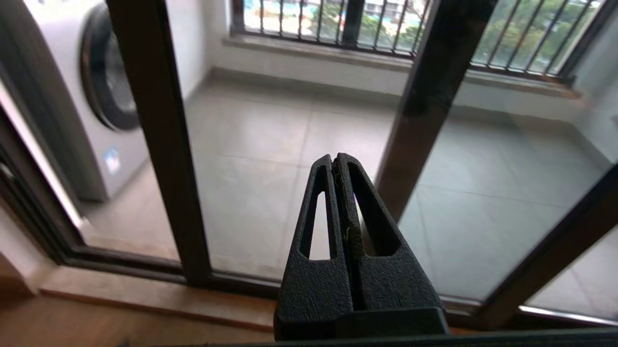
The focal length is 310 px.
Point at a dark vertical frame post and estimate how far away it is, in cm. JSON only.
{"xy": [457, 18], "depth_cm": 41.2}
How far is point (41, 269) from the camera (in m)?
0.92
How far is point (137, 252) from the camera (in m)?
1.01
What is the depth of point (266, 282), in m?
0.96
